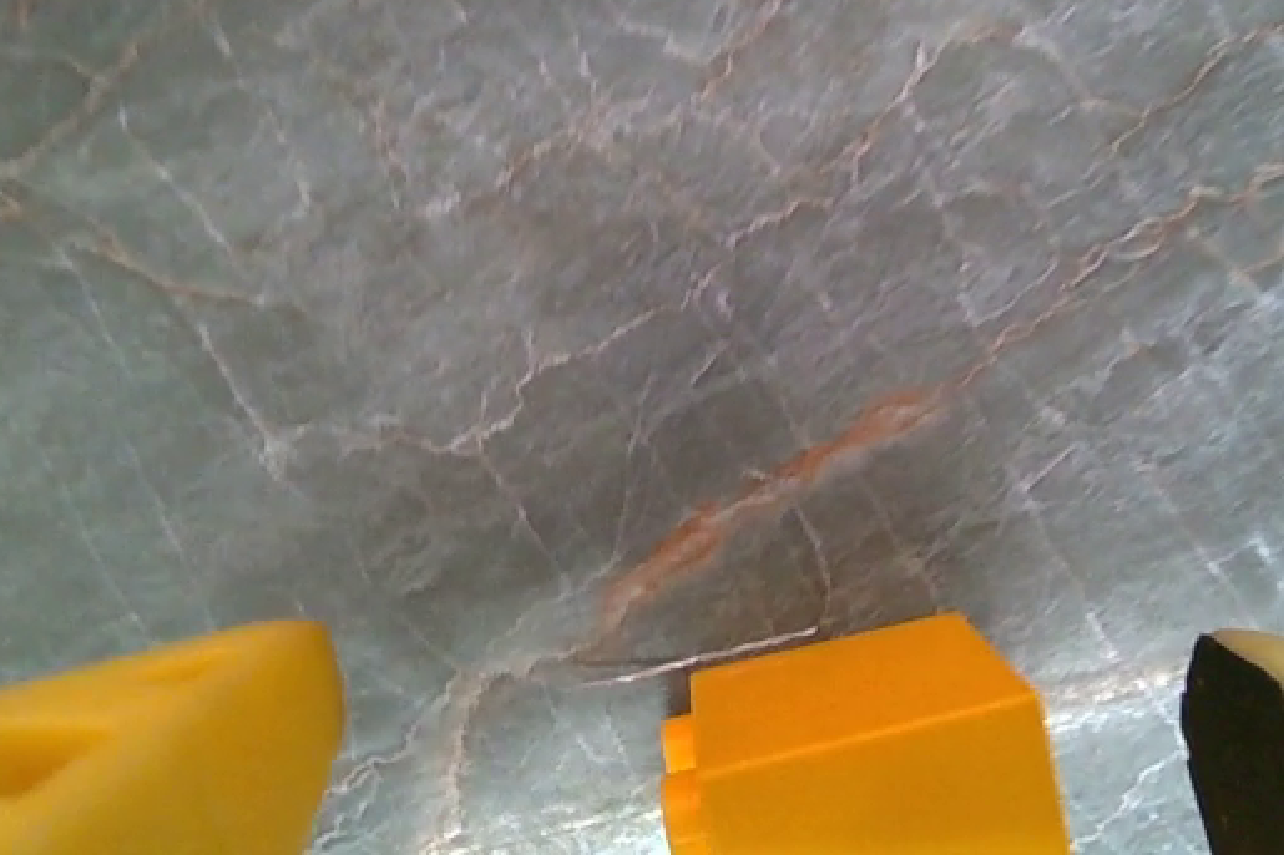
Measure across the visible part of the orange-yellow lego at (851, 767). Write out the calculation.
True span ≈ 4.6 cm
Edges: (666, 767), (1050, 767)
Apparent span = 1050 - 666 = 384 px
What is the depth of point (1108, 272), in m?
0.139
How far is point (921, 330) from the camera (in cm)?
13.7
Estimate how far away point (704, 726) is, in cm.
11.6
